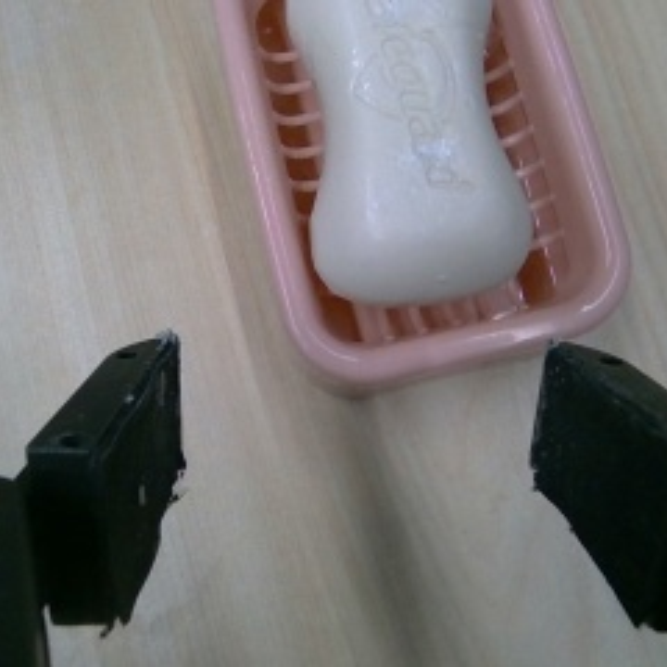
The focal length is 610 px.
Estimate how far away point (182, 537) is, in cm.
16.7
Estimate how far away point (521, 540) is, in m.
0.165
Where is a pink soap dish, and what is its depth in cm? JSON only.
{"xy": [371, 348], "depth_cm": 14.2}
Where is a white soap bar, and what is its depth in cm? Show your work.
Pixel: (421, 212)
Edges: (322, 156), (496, 136)
Span in the image = √((496 - 322)² + (156 - 136)²) = 175 px
Real span ≈ 3.9 cm
Distance from the camera = focal length · real span / span in the image = 610 · 3.9 / 175 = 13.6 cm
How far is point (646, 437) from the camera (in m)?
0.073
